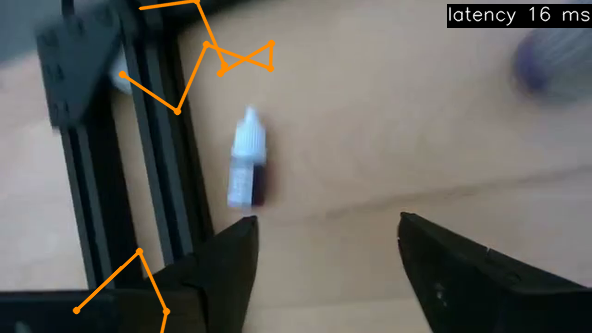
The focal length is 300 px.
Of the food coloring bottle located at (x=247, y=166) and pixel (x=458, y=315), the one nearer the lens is pixel (x=458, y=315).
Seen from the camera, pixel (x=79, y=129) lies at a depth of 16 centimeters.
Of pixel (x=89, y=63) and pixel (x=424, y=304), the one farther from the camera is pixel (x=89, y=63).
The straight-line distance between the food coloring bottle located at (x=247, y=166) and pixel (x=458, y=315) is 11 centimeters.
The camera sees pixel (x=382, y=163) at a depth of 14 centimeters.
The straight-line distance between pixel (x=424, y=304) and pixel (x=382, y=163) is 7 centimeters.
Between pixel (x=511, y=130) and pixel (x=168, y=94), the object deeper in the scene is pixel (x=168, y=94).
